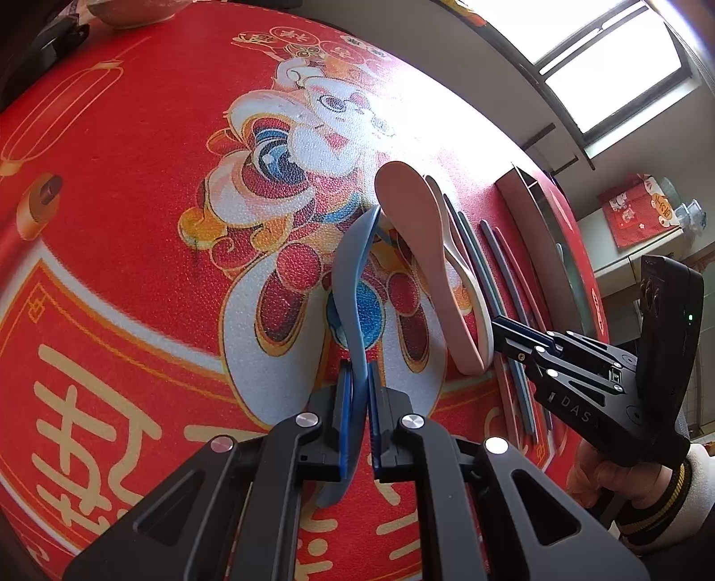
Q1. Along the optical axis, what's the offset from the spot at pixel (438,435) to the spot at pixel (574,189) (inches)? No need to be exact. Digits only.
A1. 50

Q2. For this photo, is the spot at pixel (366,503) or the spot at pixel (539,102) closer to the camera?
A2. spot at pixel (366,503)

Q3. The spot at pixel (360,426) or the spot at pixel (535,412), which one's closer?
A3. spot at pixel (360,426)

